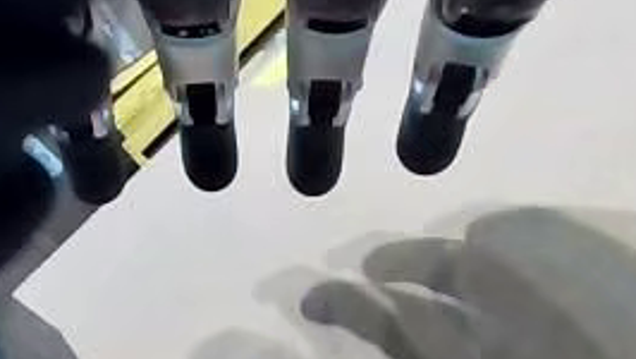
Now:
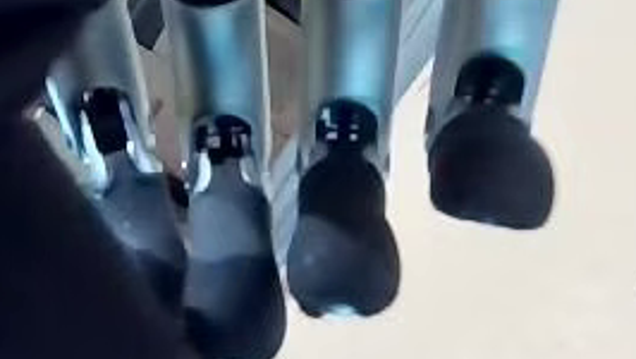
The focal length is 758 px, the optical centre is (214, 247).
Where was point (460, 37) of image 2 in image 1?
moved
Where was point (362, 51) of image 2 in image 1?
moved
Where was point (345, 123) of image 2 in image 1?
moved
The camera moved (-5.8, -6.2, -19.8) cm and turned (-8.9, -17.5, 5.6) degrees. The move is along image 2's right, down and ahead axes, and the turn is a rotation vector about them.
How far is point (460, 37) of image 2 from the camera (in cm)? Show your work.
Same point in image 1: it moved, so can't triangulate
Estimated depth ≈ 11.5 cm
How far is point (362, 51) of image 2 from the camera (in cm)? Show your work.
Same point in image 1: it moved, so can't triangulate
Estimated depth ≈ 11.5 cm
